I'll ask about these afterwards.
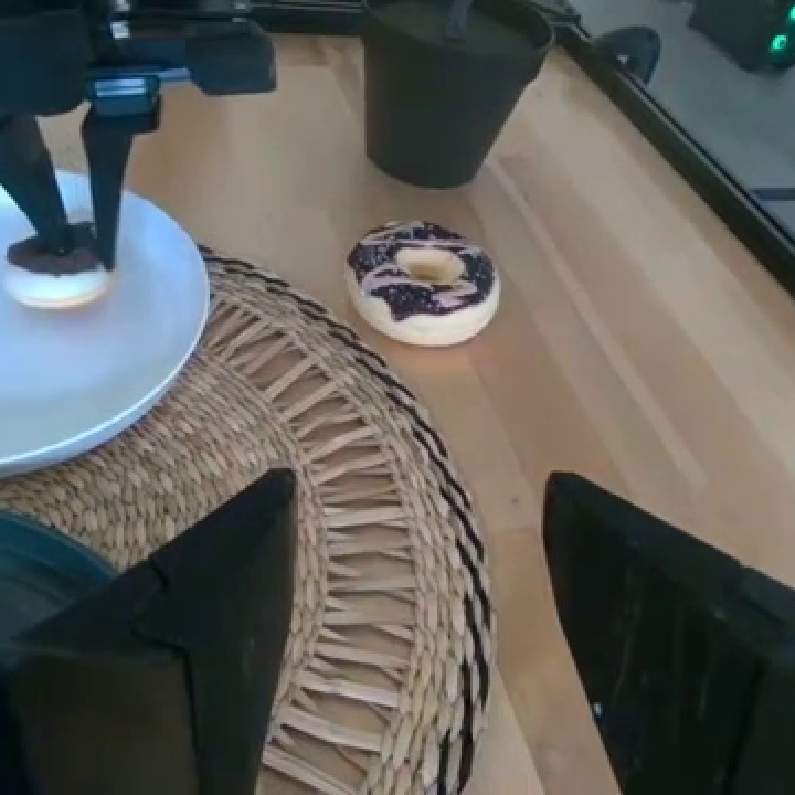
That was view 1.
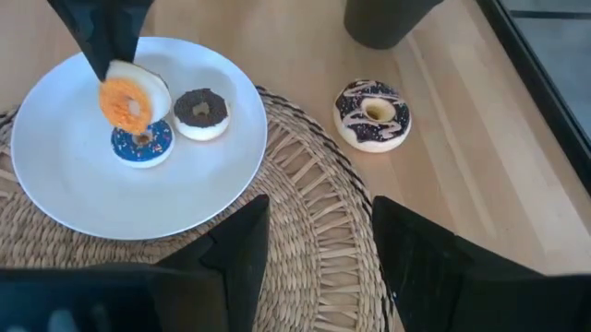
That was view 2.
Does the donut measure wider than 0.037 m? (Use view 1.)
yes

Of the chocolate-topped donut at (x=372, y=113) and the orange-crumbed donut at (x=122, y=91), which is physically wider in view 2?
the chocolate-topped donut

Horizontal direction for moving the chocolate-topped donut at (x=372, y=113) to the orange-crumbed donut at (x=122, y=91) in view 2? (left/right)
left

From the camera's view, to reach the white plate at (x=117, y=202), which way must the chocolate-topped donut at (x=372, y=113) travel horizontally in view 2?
left

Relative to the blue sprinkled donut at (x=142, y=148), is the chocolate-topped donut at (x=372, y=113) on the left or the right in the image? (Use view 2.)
right

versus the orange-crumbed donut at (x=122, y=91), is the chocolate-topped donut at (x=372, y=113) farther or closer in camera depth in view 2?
farther

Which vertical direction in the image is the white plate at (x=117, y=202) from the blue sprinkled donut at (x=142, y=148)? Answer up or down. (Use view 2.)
down

